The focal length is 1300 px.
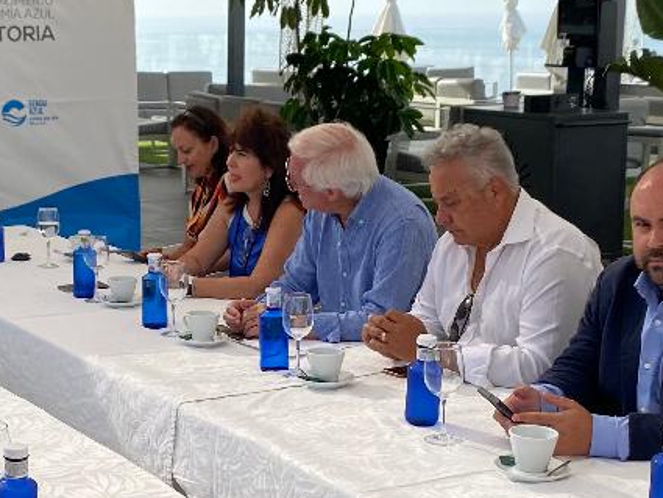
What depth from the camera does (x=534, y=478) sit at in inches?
98.7

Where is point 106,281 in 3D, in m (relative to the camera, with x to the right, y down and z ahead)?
(-0.74, 0.11, 4.22)

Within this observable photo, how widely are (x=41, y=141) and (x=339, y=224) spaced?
2.93m

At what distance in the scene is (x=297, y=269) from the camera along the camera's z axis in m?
4.36

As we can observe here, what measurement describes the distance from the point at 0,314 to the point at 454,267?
53.6 inches

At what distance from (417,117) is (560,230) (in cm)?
594

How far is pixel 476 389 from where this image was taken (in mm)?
3127

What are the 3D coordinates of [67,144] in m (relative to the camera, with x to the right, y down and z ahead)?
(-1.40, -0.56, 6.77)

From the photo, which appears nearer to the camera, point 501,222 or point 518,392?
point 518,392

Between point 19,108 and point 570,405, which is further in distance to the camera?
point 19,108

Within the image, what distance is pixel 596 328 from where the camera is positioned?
3237 mm

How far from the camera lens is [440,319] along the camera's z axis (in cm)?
379

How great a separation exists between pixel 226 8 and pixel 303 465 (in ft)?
33.3

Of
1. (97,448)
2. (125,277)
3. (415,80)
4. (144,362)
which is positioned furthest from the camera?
(415,80)

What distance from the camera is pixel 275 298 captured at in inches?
131

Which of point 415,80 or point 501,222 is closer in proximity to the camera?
point 501,222

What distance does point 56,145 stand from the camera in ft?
22.1

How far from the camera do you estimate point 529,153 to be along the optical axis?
338 inches

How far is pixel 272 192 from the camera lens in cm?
465

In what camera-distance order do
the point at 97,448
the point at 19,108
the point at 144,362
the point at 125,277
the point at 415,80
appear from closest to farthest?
the point at 97,448
the point at 144,362
the point at 125,277
the point at 19,108
the point at 415,80

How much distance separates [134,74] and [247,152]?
249 cm

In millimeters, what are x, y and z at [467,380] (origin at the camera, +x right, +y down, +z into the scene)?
(319, 313, 3183)

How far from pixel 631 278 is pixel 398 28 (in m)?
14.0
